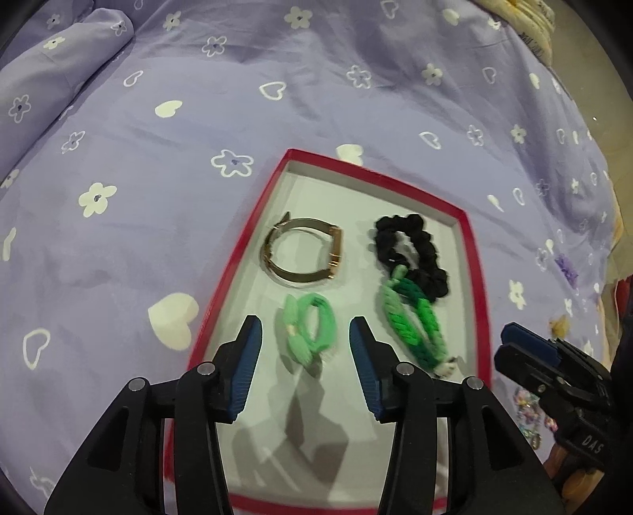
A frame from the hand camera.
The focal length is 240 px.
Prompt: What's the camera's distance to the surface at column 208, row 150?
Response: Depth: 22.0 cm.

Prompt: What's the camera's distance to the surface at column 294, row 144?
Response: Depth: 25.6 cm.

Prompt: What's the camera's distance to the surface at column 387, row 369?
Response: Depth: 7.9 cm.

Prompt: What's the camera's distance to the surface at column 173, row 91?
Response: Depth: 24.6 cm.

